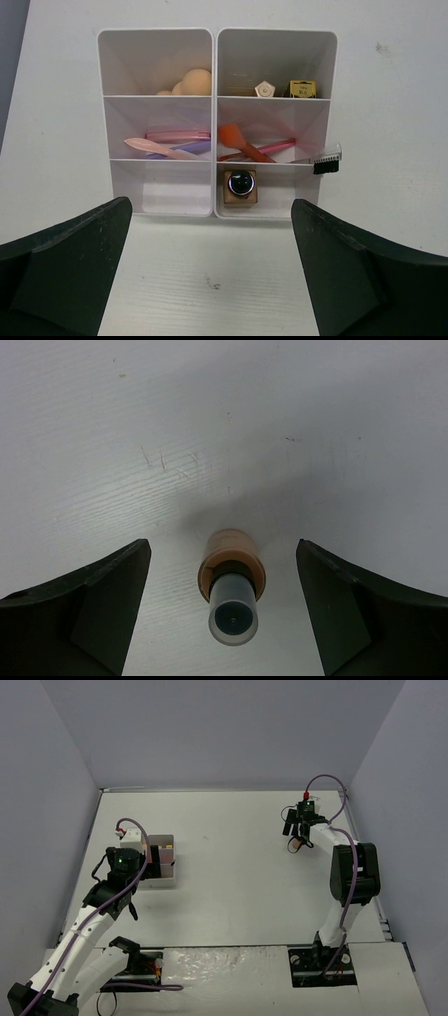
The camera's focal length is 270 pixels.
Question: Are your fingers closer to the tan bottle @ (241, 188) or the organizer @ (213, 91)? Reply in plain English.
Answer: Relative to the fingertips, the closer of the tan bottle @ (241, 188) and the organizer @ (213, 91) is the tan bottle.

